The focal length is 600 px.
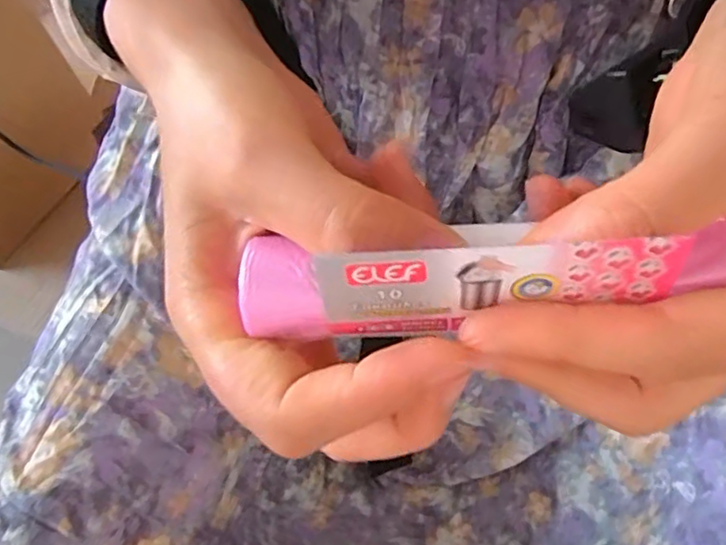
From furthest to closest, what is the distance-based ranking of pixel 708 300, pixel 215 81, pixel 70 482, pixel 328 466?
pixel 328 466 → pixel 70 482 → pixel 215 81 → pixel 708 300

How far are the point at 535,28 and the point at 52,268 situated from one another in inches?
36.18

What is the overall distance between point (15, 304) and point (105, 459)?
0.786m

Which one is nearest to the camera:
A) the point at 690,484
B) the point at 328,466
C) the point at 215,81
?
the point at 215,81

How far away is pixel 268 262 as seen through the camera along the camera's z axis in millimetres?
150

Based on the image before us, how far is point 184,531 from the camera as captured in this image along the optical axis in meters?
0.316

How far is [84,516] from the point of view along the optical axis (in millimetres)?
276

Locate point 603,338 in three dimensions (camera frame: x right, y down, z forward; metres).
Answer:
(0.052, 0.014, 0.129)

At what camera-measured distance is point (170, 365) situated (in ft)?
0.997

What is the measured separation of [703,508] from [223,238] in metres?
0.285

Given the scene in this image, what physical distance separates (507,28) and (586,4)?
40 millimetres

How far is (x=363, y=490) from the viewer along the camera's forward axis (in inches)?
17.27

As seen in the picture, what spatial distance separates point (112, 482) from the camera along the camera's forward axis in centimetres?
28.5

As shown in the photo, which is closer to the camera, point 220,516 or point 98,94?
point 220,516

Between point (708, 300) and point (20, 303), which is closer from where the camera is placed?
point (708, 300)

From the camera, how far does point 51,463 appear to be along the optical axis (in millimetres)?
280

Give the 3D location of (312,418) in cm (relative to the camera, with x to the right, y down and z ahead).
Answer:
(-1.1, 3.3, 13.6)

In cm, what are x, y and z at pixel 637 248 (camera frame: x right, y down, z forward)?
(5.7, -0.5, 12.3)

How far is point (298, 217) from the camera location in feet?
0.452

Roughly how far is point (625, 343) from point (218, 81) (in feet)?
0.394

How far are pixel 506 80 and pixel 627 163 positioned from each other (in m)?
0.078

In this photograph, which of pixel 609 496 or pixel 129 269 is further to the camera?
pixel 609 496

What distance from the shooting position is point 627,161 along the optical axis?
12.11 inches
